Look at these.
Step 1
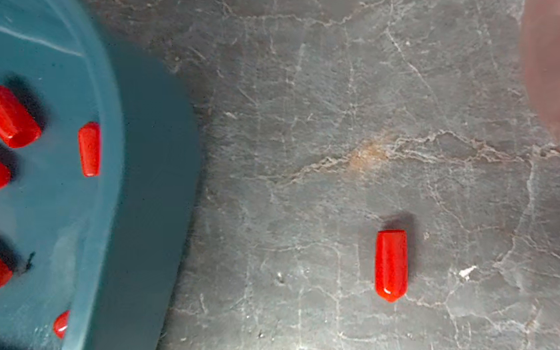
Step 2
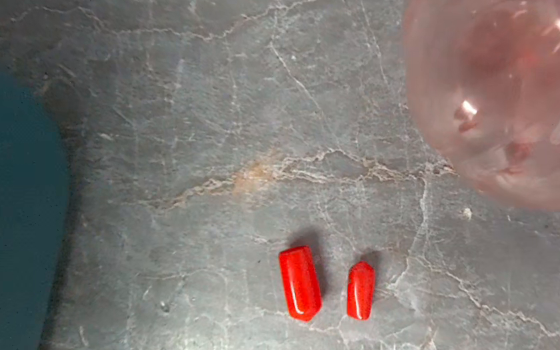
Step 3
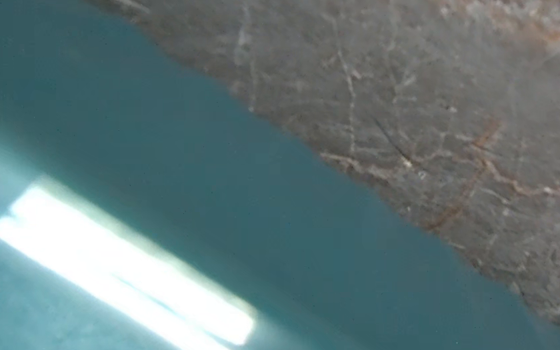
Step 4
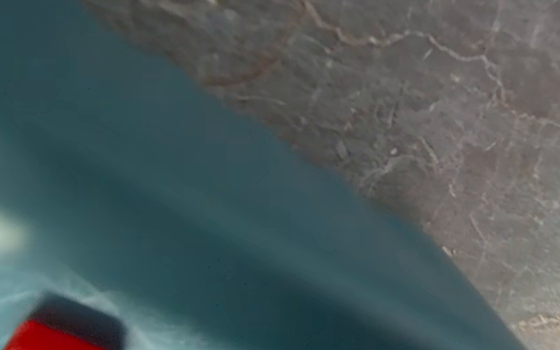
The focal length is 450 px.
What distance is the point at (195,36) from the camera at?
82 mm
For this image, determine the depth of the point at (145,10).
81 mm
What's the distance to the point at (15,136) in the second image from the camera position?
155 mm
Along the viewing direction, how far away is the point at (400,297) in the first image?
163 mm
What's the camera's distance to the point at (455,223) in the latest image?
99 mm
